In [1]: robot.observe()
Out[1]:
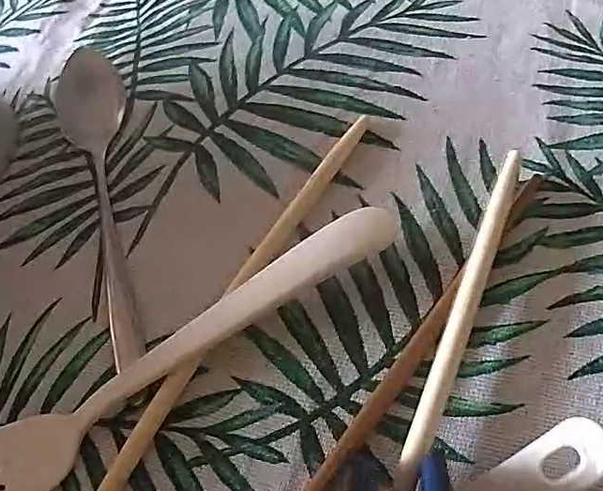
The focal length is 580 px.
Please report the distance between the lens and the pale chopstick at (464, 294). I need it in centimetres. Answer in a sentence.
In this image, the depth of the pale chopstick at (464, 294) is roughly 14 cm.
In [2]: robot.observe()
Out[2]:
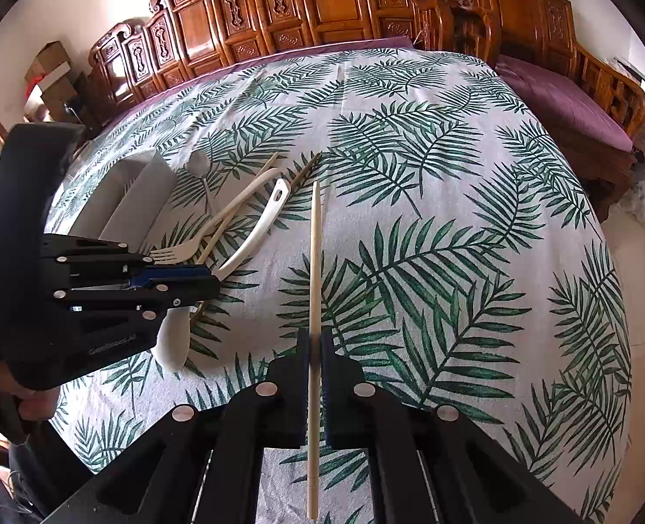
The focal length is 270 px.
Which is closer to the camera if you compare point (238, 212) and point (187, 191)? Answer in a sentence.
Of point (238, 212) and point (187, 191), the one in front from the camera's view is point (238, 212).
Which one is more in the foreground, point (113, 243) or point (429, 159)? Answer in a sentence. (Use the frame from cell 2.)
Between point (113, 243) and point (429, 159), the one more in the foreground is point (113, 243).
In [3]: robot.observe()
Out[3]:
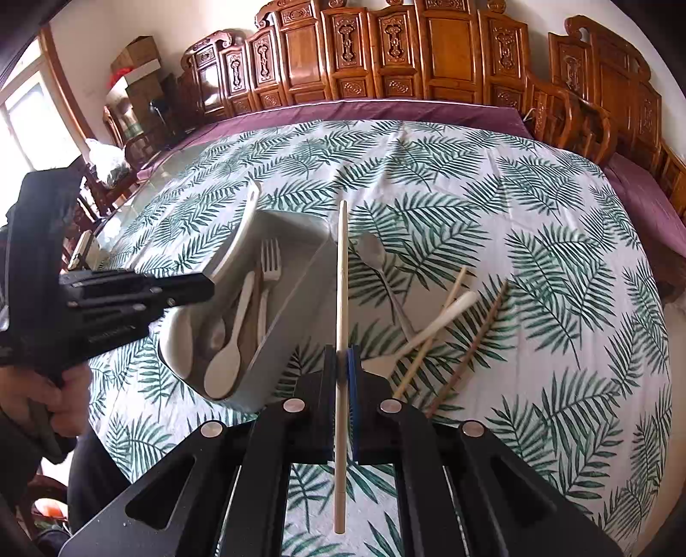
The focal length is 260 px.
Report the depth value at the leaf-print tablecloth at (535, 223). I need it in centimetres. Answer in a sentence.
The leaf-print tablecloth at (535, 223) has a depth from the camera of 28 cm.
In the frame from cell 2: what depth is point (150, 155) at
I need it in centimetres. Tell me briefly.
Point (150, 155) sits 27 cm from the camera.
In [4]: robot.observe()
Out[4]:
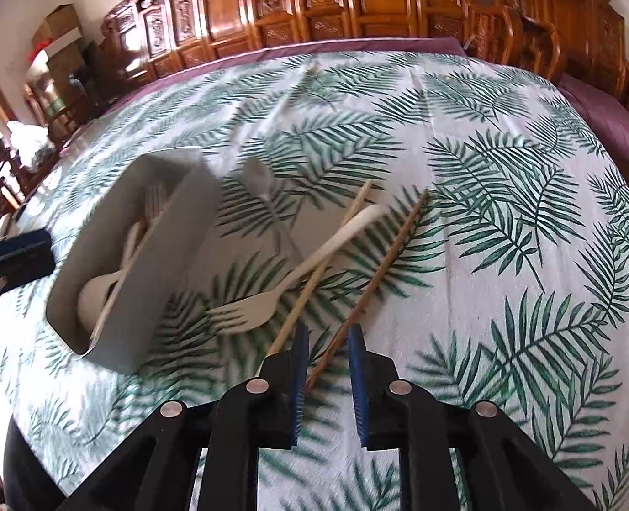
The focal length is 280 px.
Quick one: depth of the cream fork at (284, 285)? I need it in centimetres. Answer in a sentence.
From the lens, the cream fork at (284, 285) is about 19 cm away.
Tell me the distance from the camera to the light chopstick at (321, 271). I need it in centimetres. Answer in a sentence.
The camera is separated from the light chopstick at (321, 271) by 19 cm.
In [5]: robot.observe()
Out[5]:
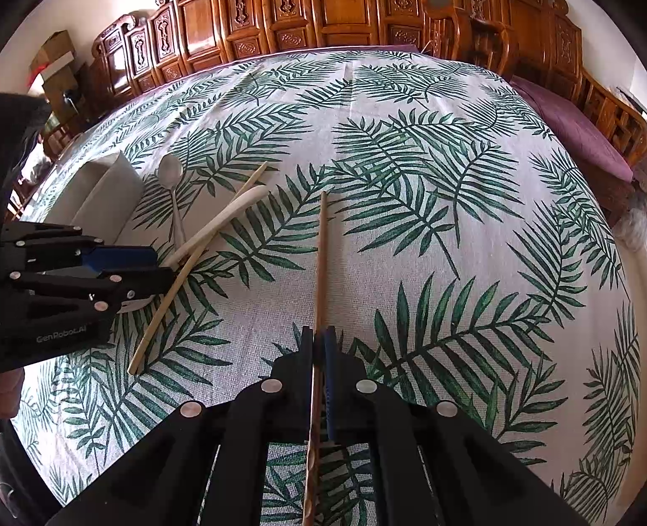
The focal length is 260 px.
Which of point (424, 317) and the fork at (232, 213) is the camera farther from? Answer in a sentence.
Out of point (424, 317) and the fork at (232, 213), the one further from the camera is the fork at (232, 213).
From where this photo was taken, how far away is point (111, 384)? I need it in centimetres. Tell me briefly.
The distance between the lens and point (111, 384) is 12 cm.
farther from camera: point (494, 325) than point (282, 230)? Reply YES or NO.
NO
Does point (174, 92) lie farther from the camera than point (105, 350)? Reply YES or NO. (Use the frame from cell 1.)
YES
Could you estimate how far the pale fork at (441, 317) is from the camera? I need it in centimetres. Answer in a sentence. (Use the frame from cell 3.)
The distance between the lens and the pale fork at (441, 317) is 23 cm.
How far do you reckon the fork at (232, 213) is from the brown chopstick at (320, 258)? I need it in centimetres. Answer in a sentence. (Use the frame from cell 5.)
The vector from the fork at (232, 213) to the brown chopstick at (320, 258) has a length of 7 cm.
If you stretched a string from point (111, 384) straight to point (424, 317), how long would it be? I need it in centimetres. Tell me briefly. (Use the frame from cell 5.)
distance from point (111, 384) to point (424, 317) is roughly 21 cm
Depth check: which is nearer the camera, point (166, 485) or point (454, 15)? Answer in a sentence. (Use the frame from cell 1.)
Of point (166, 485) and point (454, 15), the one in front from the camera's view is point (166, 485).
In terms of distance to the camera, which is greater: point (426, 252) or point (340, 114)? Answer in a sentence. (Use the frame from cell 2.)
When point (426, 252) and point (340, 114) are compared by camera distance, the farther is point (340, 114).
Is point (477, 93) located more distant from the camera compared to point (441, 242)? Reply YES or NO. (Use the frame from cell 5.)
YES
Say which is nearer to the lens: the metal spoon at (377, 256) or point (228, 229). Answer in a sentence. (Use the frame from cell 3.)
The nearer to the camera, of the metal spoon at (377, 256) and point (228, 229), is the metal spoon at (377, 256).
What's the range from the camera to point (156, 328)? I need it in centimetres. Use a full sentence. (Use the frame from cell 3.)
The distance from the camera to point (156, 328) comes out to 30 cm.
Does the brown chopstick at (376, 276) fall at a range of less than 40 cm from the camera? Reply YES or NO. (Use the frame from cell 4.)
YES
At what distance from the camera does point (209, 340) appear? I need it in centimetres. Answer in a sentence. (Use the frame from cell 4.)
As far as I can tell, point (209, 340) is 18 cm from the camera.
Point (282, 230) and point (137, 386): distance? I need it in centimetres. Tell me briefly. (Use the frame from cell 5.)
Point (282, 230) and point (137, 386) sit about 14 cm from each other.
